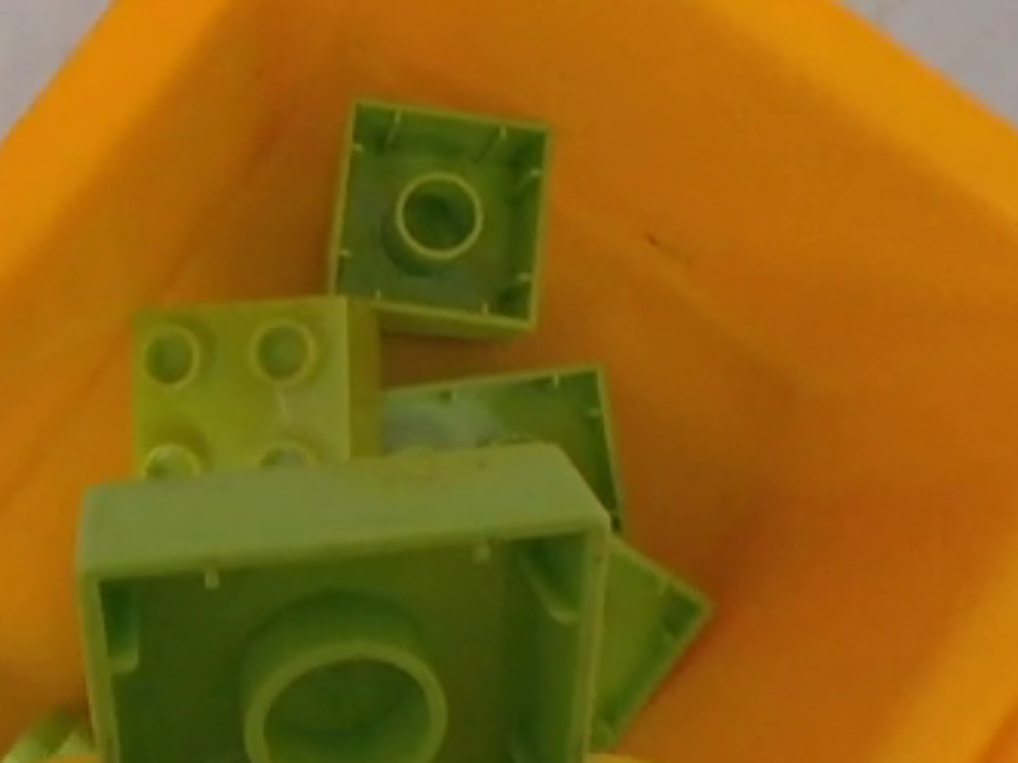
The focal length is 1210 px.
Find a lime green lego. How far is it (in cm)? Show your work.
Location: (436, 231)
Opposite edges: (428, 331), (455, 115)
Size in the image = √((455 − 428)² + (331 − 115)²) = 218 px
Real size ≈ 3.2 cm
Depth = focal length × real size ÷ size in the image = 1210 × 3.2 ÷ 218 = 17.8 cm
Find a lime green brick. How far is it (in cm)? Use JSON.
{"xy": [252, 384], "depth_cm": 16.1}
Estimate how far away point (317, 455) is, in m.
0.16
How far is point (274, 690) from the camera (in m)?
0.07
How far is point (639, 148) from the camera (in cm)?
16.8
